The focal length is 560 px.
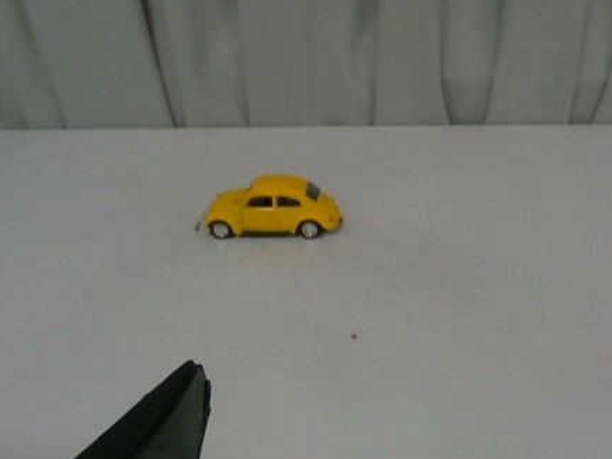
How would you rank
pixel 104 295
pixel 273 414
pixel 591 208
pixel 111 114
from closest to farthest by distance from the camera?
pixel 273 414
pixel 104 295
pixel 591 208
pixel 111 114

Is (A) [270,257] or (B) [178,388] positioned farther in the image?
(A) [270,257]

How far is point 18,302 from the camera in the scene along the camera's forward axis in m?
0.46

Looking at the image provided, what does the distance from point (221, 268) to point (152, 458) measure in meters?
0.40

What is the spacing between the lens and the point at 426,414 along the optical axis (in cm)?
32.8

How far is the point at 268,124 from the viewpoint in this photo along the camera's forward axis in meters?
0.70

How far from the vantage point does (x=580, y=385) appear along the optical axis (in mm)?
336

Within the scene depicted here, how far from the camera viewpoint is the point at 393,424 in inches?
12.79

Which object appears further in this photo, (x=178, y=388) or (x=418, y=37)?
(x=418, y=37)

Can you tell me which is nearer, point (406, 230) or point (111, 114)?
point (406, 230)

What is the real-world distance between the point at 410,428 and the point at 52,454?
0.688ft

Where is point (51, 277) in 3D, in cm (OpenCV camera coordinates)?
(-21.1, 4.0, 48.7)

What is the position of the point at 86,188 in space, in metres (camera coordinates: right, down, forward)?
(-0.235, -0.044, 0.627)

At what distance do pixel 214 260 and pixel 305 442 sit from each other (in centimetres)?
20.3

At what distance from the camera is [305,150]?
656 mm

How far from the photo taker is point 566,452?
11.67 inches

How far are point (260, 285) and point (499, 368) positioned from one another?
0.19 metres

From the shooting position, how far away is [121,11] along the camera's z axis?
63.2cm

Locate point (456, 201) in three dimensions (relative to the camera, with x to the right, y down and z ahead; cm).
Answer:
(15.2, -2.8, 55.2)

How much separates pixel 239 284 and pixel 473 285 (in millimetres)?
186

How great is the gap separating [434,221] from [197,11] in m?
0.35

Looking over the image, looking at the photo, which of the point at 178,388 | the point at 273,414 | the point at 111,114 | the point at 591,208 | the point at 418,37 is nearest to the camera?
the point at 178,388

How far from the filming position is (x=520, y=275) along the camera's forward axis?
438 millimetres
